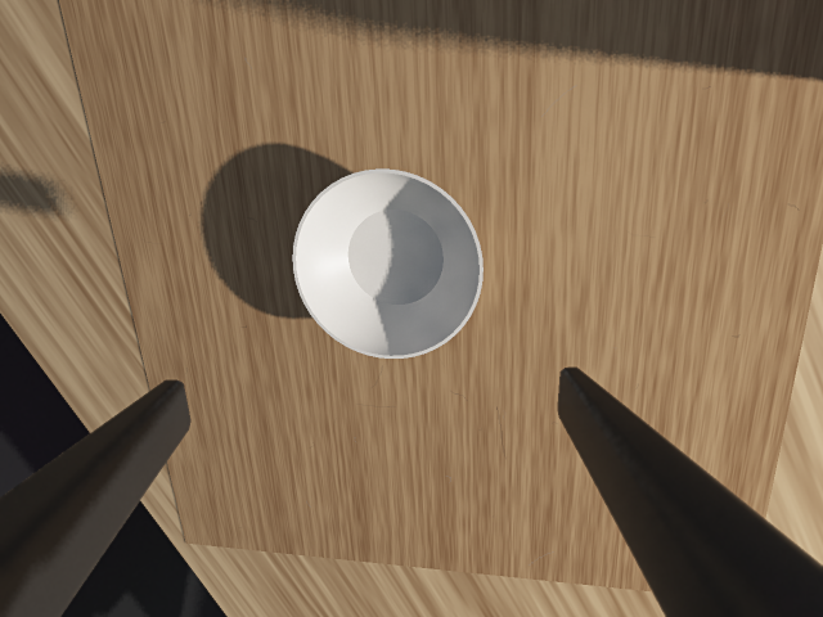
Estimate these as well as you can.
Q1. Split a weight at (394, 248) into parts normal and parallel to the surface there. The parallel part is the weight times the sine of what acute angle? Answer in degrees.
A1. 0

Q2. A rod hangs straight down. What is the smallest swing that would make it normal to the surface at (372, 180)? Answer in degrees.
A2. 57

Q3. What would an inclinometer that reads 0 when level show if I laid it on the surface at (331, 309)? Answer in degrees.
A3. 52

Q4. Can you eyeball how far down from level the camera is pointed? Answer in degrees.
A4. 69

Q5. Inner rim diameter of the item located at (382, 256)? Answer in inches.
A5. 3

